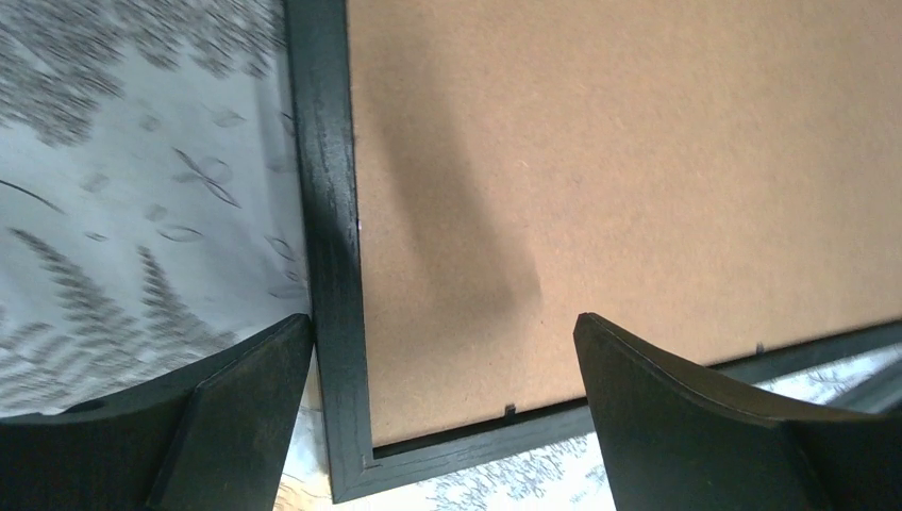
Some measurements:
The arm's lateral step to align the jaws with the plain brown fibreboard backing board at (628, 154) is 7 centimeters to the right.
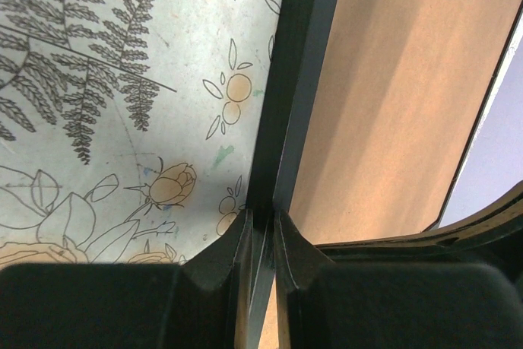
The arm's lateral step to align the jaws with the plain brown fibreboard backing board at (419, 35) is 11 centimeters to the right.
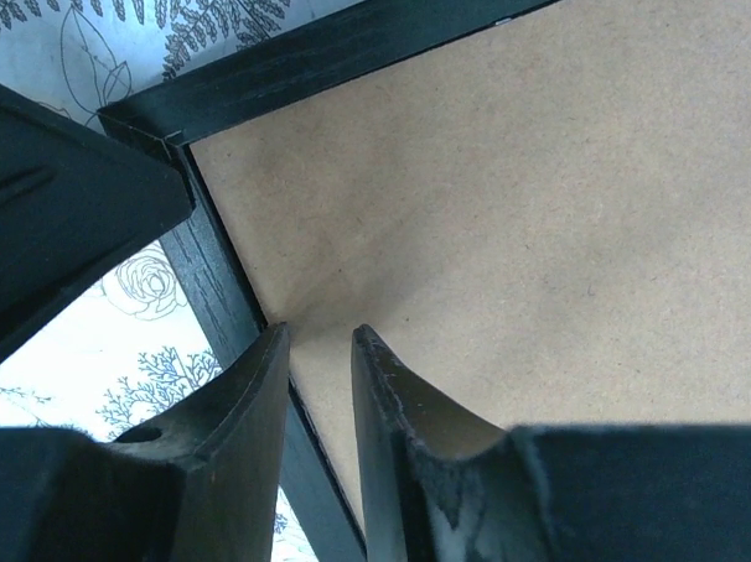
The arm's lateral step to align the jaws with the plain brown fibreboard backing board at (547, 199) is 6 centimeters to the right.
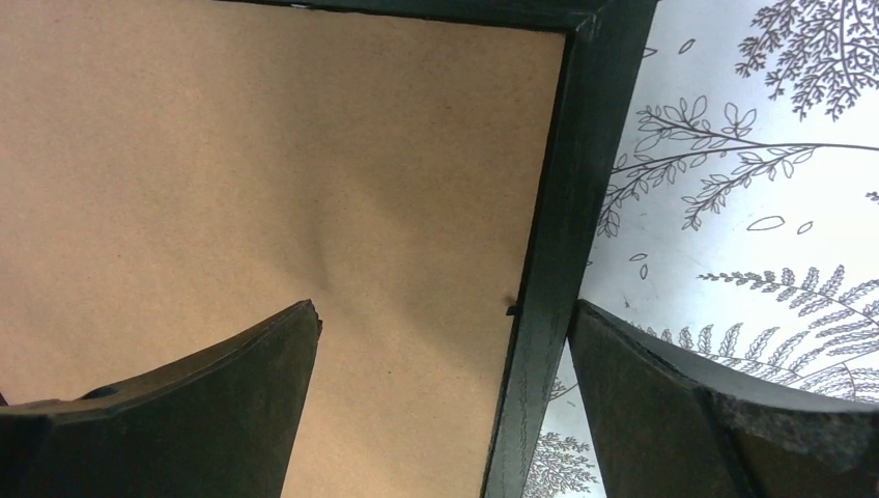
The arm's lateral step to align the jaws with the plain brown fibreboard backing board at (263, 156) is 6 centimeters to the left.
